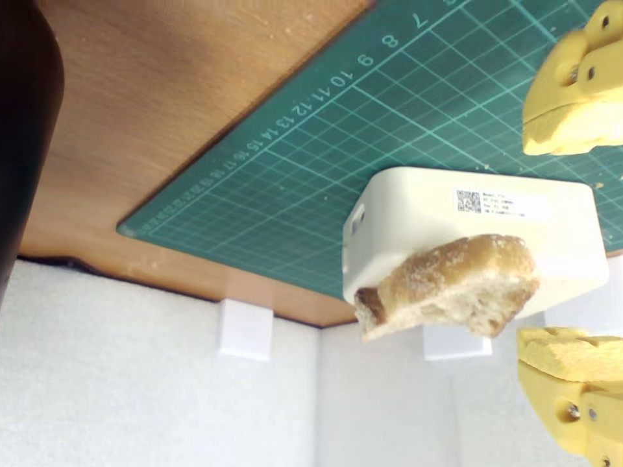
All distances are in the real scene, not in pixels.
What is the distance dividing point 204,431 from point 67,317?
20.0 centimetres

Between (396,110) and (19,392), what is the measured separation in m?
0.42

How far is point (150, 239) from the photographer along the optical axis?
42.3 centimetres

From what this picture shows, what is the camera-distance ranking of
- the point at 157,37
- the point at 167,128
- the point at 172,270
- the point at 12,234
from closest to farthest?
the point at 12,234 → the point at 157,37 → the point at 167,128 → the point at 172,270

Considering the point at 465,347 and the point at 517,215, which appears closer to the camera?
the point at 517,215

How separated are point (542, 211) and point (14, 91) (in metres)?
0.28

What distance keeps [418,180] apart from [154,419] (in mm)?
393

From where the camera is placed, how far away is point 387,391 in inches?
22.90

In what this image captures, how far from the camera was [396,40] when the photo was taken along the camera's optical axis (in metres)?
0.21

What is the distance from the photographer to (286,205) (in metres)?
0.36

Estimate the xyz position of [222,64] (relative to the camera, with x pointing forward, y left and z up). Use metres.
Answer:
(0.230, 0.043, 0.081)

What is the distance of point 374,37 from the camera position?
0.696ft

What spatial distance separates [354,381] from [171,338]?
0.24 metres

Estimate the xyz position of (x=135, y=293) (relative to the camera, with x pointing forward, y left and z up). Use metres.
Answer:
(0.533, 0.200, -0.069)

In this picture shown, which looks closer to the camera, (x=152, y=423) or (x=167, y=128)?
(x=167, y=128)

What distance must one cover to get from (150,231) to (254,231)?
0.09 metres

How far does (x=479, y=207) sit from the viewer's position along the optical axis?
29.5 cm

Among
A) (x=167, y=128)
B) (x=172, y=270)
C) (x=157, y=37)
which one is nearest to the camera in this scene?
(x=157, y=37)

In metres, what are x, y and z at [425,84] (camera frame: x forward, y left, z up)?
(0.237, -0.054, 0.071)

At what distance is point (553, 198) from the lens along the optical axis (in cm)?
30.7

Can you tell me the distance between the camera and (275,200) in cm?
34.8

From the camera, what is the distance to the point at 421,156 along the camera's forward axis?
291 millimetres

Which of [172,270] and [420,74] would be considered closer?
[420,74]
